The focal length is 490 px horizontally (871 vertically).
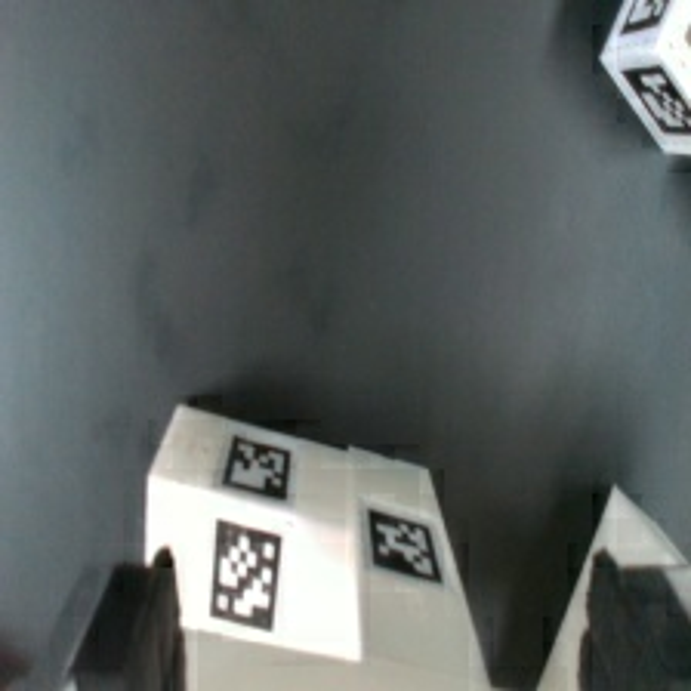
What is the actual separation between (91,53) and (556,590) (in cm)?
19.6

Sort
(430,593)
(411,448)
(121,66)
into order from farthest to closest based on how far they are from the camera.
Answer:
1. (411,448)
2. (121,66)
3. (430,593)

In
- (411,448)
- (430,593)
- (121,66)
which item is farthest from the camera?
(411,448)

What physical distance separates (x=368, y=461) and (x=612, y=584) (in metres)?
0.102

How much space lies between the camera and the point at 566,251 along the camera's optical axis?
172mm

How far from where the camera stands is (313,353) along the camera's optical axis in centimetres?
17.2

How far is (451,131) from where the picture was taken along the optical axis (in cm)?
16.4

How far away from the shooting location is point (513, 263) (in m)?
0.171

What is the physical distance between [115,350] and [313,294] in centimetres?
6.9

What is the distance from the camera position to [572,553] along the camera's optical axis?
7.39 inches

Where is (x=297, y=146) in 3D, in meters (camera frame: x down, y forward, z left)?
(-0.036, 0.162, 0.018)

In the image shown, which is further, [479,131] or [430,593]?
[479,131]

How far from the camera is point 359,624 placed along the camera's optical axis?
12.3 cm

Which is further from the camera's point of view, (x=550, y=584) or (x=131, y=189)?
(x=550, y=584)

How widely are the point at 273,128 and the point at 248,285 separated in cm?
3.1

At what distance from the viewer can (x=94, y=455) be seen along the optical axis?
0.173 m

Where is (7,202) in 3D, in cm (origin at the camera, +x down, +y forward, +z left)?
(-2.5, 16.0, 11.2)

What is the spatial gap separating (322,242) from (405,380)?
0.135 feet

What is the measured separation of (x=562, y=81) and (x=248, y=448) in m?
0.126

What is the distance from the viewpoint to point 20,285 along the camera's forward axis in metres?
0.163

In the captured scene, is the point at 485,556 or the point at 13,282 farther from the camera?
the point at 485,556

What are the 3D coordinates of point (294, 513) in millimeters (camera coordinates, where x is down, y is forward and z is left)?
(29, 147, 17)

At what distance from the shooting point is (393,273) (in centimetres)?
16.9
